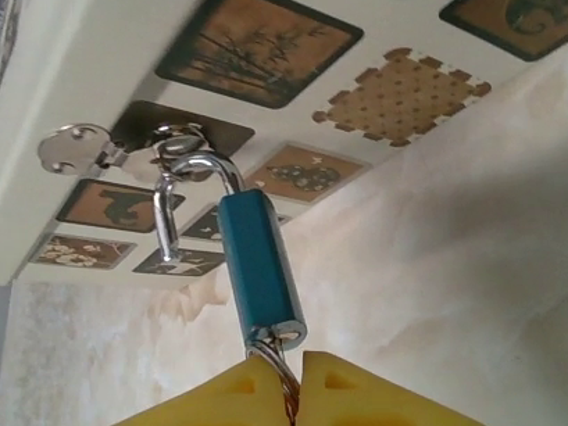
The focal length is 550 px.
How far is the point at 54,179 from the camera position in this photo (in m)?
0.128

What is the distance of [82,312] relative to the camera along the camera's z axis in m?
0.366

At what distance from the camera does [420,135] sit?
5.15 inches

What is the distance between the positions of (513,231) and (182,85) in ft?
0.230

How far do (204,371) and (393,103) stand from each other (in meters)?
0.135

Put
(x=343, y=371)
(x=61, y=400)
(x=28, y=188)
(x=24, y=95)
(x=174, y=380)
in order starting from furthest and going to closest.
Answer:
(x=61, y=400) > (x=174, y=380) > (x=28, y=188) > (x=24, y=95) > (x=343, y=371)

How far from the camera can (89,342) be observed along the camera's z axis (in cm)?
34.2

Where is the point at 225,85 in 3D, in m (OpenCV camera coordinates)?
(-0.011, -0.024, 0.103)

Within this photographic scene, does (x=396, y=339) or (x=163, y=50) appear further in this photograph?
(x=396, y=339)

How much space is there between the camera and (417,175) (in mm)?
131

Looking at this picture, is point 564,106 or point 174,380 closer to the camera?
point 564,106

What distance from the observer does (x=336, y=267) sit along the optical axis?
0.152 m

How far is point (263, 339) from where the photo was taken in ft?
0.303

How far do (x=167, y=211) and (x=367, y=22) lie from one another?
2.34 inches

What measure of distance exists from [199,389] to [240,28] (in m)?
0.057

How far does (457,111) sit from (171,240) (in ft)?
0.230

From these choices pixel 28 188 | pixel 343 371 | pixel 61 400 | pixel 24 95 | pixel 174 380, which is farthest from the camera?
pixel 61 400

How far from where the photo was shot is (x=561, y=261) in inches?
3.88

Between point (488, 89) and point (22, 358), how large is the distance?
1.709 feet

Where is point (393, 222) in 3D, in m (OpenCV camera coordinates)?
(0.027, 0.002, 0.136)

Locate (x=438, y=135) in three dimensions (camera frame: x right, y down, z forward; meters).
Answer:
(0.036, -0.018, 0.127)

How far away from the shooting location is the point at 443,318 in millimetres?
119
